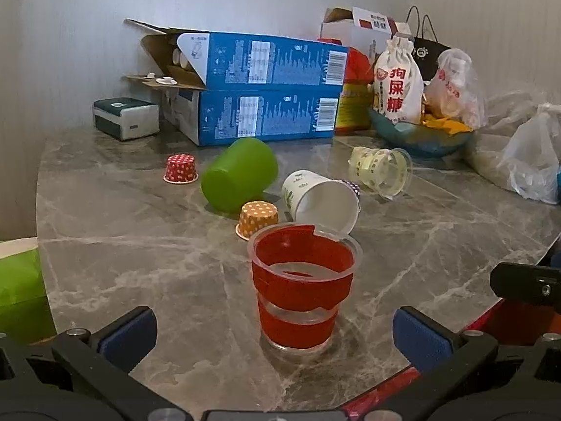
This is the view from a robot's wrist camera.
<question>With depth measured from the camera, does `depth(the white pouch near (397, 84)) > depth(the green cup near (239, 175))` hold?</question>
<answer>Yes</answer>
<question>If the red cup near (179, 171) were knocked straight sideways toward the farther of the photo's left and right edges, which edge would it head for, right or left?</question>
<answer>Right</answer>
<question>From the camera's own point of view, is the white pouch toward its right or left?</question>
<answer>Right</answer>
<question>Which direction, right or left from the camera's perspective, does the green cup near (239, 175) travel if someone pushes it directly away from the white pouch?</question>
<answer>Left</answer>
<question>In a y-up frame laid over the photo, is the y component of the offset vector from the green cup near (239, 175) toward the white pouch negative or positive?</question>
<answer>Positive</answer>
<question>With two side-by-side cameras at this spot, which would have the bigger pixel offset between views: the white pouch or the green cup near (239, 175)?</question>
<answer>The green cup</answer>
